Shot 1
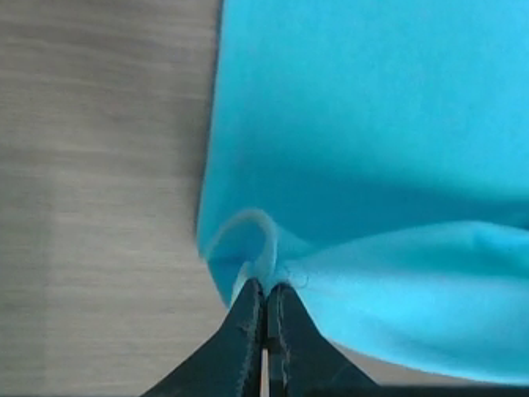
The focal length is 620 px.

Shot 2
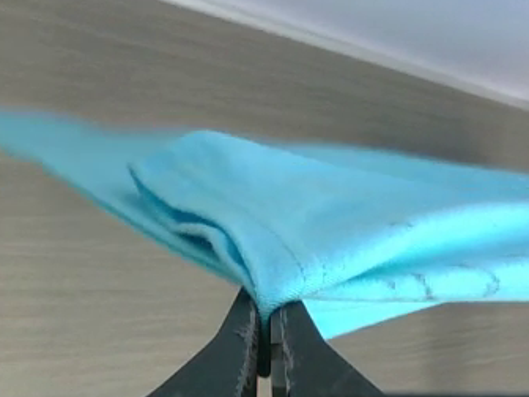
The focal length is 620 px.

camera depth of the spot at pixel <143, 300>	48.0 cm
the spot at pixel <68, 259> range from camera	45.0 cm
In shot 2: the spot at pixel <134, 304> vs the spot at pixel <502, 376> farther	The spot at pixel <502, 376>
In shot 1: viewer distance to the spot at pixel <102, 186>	25.1 cm
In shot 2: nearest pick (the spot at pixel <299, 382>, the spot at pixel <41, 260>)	The spot at pixel <299, 382>
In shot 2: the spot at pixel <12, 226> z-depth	43.0 cm
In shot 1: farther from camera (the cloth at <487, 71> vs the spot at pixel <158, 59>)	The cloth at <487, 71>
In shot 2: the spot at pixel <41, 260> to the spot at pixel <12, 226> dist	3.2 cm
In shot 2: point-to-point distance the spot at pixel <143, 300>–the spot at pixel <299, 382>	41.2 cm
